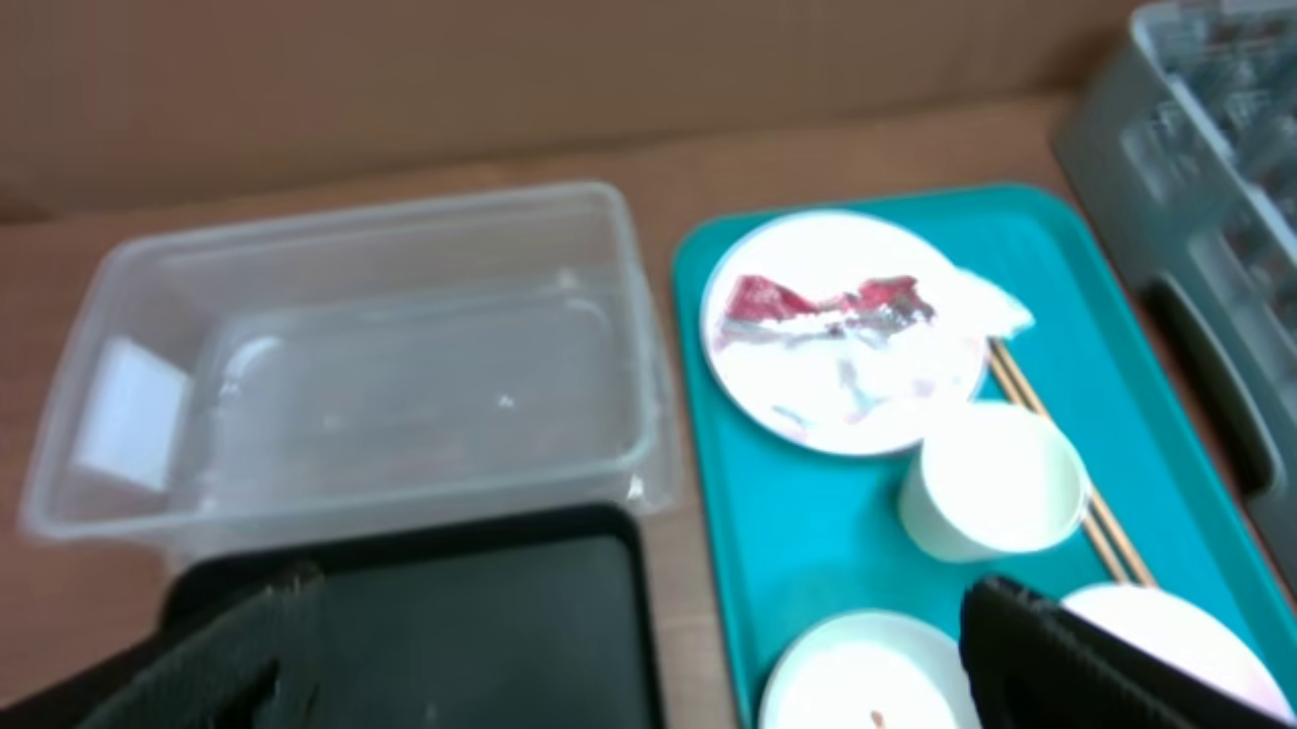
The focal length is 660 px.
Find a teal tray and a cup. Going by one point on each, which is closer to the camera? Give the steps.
Teal tray: at (817, 557), depth: about 39.5 cm
Cup: at (998, 478), depth: about 34.0 cm
Comparison: 34.0 < 39.5
Closer to the camera: cup
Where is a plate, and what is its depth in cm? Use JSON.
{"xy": [844, 391], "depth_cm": 43.4}
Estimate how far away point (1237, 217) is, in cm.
39.0
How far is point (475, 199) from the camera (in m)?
0.40
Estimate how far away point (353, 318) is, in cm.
48.4
